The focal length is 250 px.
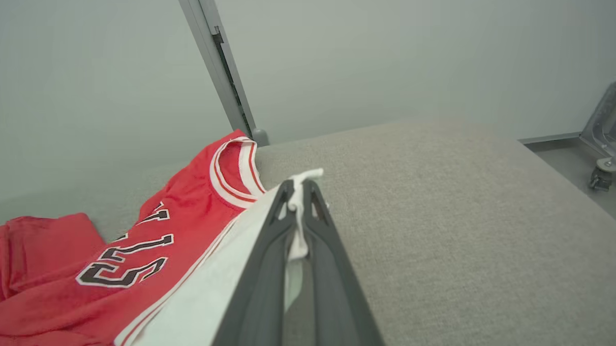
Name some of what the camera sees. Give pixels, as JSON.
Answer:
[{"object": "caster", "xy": [601, 179]}]

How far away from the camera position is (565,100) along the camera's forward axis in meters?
0.67

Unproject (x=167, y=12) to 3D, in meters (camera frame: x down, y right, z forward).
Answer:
(-0.323, -0.281, 0.483)

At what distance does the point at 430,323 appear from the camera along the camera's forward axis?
0.594ft

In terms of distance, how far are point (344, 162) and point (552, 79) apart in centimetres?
68.5

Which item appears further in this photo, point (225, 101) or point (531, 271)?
point (225, 101)

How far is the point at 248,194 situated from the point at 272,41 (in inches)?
15.64

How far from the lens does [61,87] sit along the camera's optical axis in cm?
55.3

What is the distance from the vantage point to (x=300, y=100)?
630mm

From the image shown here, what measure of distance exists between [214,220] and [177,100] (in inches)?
18.24

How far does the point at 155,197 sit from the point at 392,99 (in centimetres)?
57.3

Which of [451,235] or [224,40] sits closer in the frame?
[451,235]

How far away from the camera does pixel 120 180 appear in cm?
40.2

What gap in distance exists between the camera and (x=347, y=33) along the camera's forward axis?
1.756 ft

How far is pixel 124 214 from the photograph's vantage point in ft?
1.04

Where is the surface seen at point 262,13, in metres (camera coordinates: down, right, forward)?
(-0.324, -0.094, 0.500)

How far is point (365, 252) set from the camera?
0.23 meters

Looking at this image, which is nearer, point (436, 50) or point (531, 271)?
point (531, 271)
